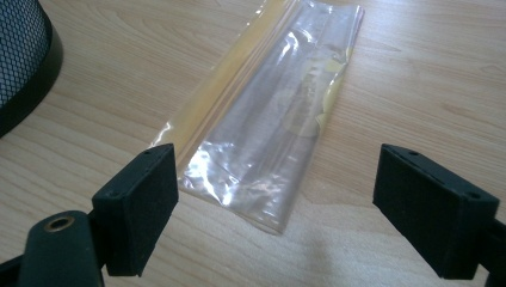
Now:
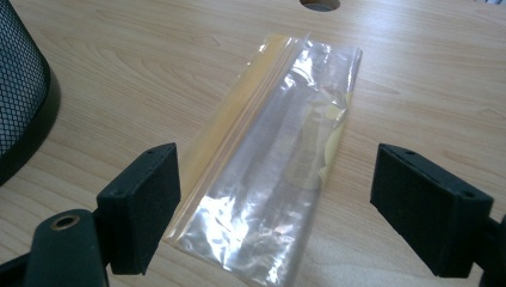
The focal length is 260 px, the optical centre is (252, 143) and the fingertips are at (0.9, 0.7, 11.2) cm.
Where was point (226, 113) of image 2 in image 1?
[225, 67]
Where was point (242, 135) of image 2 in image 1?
[241, 88]
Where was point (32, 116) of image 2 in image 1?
[33, 69]
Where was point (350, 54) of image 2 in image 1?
[352, 14]
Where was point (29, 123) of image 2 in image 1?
[30, 76]
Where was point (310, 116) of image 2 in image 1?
[310, 71]
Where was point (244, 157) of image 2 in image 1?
[243, 107]
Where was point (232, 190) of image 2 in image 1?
[230, 137]
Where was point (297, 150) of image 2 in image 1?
[296, 101]
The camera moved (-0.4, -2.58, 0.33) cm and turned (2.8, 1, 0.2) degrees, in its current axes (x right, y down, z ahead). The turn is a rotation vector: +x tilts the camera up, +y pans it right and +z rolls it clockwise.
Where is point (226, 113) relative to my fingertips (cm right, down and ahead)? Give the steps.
In image 1: (225, 67)
Lens distortion: small
Corrected for the turn = (225, 67) rotated by (-2.8, -1, -0.2) degrees = (221, 81)
Parallax in y = 81 − 113 = -32 px
Pixels from centre = 81 − 143 = -62 px
Depth = (focal length × move down − pixels from centre × move ahead) ÷ parallax = (260 × (-2.58) − (-62) × 0.33) ÷ (-32) = (-670.8 − (-20.46)) ÷ (-32) = -650.34 ÷ (-32) = 20.3 cm
Right of the camera = (x − centre x) × depth ÷ focal length = (226 − 252) × 20.3 ÷ 260 = -2.0 cm
Down from the camera = (y − centre y) × depth ÷ focal length = (113 − 143) × 20.3 ÷ 260 = -2.3 cm
From the fingertips = (right, down, depth) − fingertips = (-2.0, -2.3, 20.3) − (0.9, 0.7, 11.2) = (-2.9, -3.0, 9.1) cm
Would closing now pinch that exact spot? no
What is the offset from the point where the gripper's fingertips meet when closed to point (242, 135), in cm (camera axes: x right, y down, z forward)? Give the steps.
In image 1: (241, 88)
Lens distortion: small
Corrected for the turn = (241, 88) rotated by (-2.8, -1, -0.2) degrees = (236, 101)
Parallax in y = 101 − 135 = -34 px
Pixels from centre = 101 − 143 = -42 px
Depth = (focal length × move down − pixels from centre × move ahead) ÷ parallax = (260 × (-2.58) − (-42) × 0.33) ÷ (-34) = (-670.8 − (-13.86)) ÷ (-34) = -656.94 ÷ (-34) = 19.3 cm
Right of the camera = (x − centre x) × depth ÷ focal length = (242 − 252) × 19.3 ÷ 260 = -0.7 cm
Down from the camera = (y − centre y) × depth ÷ focal length = (135 − 143) × 19.3 ÷ 260 = -0.6 cm
From the fingertips = (right, down, depth) − fingertips = (-0.7, -0.6, 19.3) − (0.9, 0.7, 11.2) = (-1.6, -1.3, 8.1) cm
Would closing now pinch that exact spot? no
